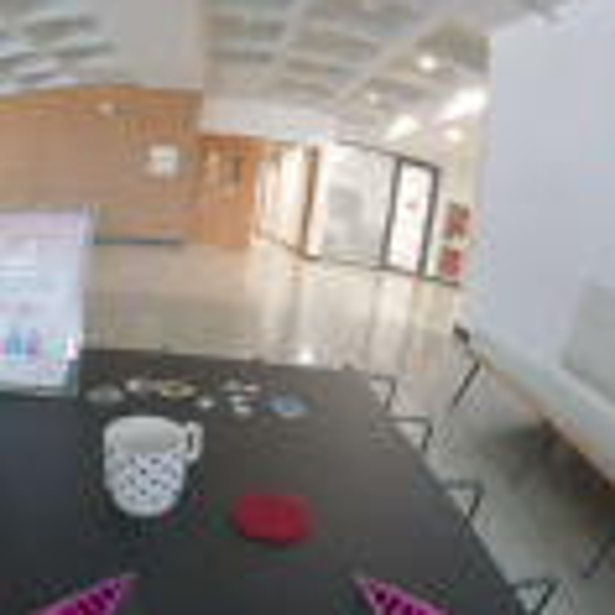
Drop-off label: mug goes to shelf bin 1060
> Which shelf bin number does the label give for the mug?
The label gives shelf bin 1060.
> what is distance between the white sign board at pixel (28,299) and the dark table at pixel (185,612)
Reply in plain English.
The white sign board at pixel (28,299) and the dark table at pixel (185,612) are 58.2 centimetres apart.
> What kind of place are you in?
An indoor lobby or hallway.
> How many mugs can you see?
I can see one mug.
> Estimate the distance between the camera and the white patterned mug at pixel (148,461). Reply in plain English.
The estimated depth of the white patterned mug at pixel (148,461) from the camera is 40.6 centimetres.
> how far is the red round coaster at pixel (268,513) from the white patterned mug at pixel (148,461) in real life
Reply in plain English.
A string stretched from the white patterned mug at pixel (148,461) to the red round coaster at pixel (268,513) would measure 15.9 centimetres.
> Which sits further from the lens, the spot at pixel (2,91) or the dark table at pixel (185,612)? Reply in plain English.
Of the dark table at pixel (185,612) and the spot at pixel (2,91), the one sitting further away is the spot at pixel (2,91).
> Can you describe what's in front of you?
I see a dark table with a white patterned mug, a red disc, some small flat pieces that may be stickers, and a sign in a clear stand. Beyond it is a shiny floor leading to a wood-panelled wall, a wooden door and a glass-walled area, with a pale bench on the right. Two pink and black pointed tips, probably my gripper's fingers, show at the bottom.
